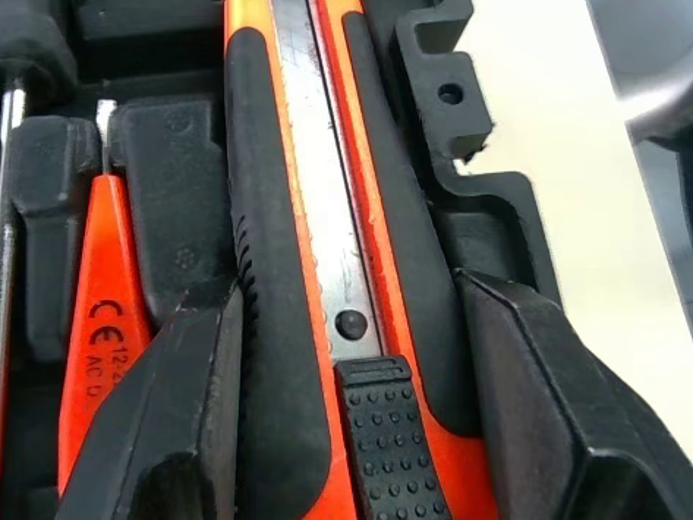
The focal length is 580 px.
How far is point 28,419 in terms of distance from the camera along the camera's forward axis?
0.098 meters

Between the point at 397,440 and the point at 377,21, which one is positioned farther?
the point at 377,21

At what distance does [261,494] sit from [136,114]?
0.074 metres

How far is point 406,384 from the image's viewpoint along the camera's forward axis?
9.7 centimetres

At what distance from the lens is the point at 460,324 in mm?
105

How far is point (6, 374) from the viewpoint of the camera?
0.320 ft

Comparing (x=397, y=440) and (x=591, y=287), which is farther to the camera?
(x=591, y=287)

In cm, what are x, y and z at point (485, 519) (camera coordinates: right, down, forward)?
(2.1, 3.9, 8.8)

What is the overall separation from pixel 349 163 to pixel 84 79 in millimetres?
68

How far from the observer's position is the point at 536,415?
72 mm

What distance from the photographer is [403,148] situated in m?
0.111

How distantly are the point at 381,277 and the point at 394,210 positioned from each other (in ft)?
0.040

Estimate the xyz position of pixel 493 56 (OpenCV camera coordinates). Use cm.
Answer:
(3.5, -4.9, 14.3)

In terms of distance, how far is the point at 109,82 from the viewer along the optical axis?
0.426 ft

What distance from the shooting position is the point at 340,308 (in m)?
0.106

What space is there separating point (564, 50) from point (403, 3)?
0.045 metres

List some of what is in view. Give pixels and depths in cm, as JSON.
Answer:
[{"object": "utility knife", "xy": [327, 276], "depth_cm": 10.7}, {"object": "slim orange screwdriver", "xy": [101, 289], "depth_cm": 9.9}]

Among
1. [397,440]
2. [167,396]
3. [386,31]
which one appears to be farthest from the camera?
[386,31]
